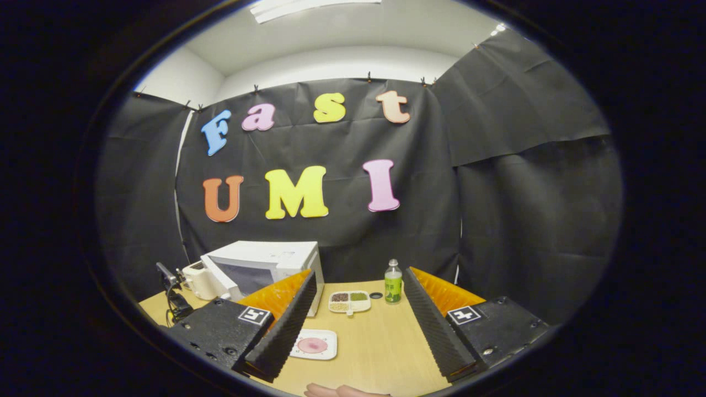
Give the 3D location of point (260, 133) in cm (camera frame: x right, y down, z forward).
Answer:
(-58.3, -48.6, 90.0)

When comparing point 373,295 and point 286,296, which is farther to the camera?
point 373,295

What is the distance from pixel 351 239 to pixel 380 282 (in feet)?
0.957

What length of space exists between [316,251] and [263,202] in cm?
45.6

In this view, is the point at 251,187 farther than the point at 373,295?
Yes

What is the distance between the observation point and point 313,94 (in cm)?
92.9

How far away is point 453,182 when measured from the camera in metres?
0.884

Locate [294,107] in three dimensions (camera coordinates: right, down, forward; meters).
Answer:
(-0.380, -0.679, 0.919)

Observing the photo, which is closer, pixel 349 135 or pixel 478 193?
pixel 478 193

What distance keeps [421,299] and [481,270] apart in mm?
888

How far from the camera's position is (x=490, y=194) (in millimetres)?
632

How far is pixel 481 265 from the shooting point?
0.666 m

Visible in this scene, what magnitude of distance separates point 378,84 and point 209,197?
141.1cm

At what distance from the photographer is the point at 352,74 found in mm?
972

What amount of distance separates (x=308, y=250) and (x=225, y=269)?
384 mm

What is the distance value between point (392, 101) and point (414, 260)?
1095 mm

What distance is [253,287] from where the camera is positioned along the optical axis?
21.55 inches

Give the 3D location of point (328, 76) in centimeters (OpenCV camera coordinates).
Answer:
(-19.0, -104.2, 96.0)

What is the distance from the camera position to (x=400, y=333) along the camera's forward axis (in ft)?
1.224

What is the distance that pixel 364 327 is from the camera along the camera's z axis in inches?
16.83

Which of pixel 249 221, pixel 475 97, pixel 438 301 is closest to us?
pixel 438 301

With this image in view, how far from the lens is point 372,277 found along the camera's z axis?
0.908 meters

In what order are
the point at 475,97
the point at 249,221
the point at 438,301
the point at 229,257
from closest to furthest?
1. the point at 438,301
2. the point at 229,257
3. the point at 475,97
4. the point at 249,221
